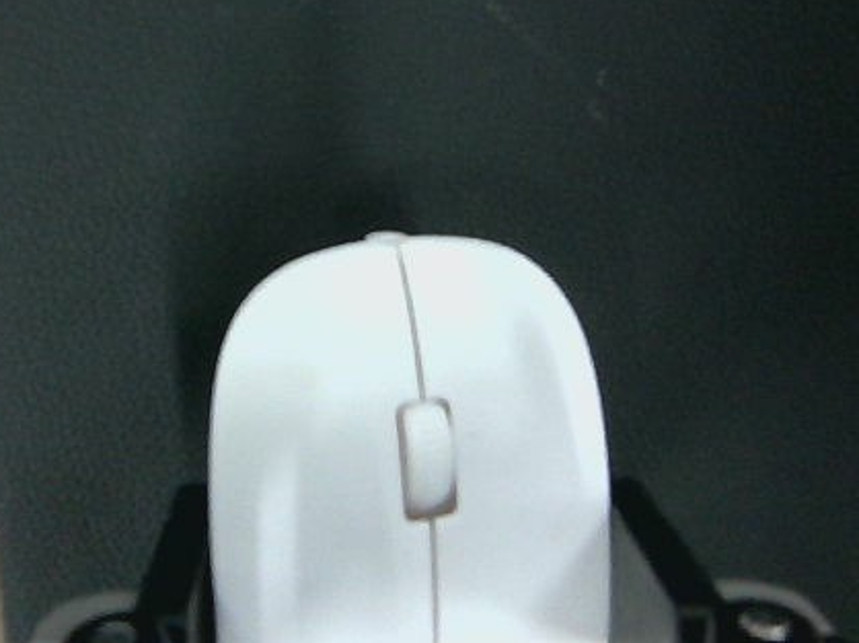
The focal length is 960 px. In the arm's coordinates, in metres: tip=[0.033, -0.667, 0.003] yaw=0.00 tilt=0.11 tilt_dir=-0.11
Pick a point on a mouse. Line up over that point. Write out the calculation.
Mouse: at (412, 494)
Going straight down, the gripper lands at: (407, 528)
Gap right in the image ≈ -0.005 m
Gap up in the image ≈ 0.020 m
Image right, in the arm's axes = (cos(yaw), sin(yaw)) = (cos(0.00), sin(0.00)) = (1.000, 0.000)
Image up, in the arm's axes = (-sin(yaw), cos(yaw)) = (0.000, 1.000)
Move = gap right * image right + gap up * image up = -0.005 * (1.000, 0.000) + 0.020 * (0.000, 1.000) = (-0.005, 0.020) m
New position = tip + move = (0.033, -0.667) + (-0.005, 0.020) = (0.028, -0.647) m
Distance to move = sqrt((-0.005)^2 + 0.020^2) = 0.021 m
Lined up before moving (within 0.02 m)? 0.021 >= 0.02, so no
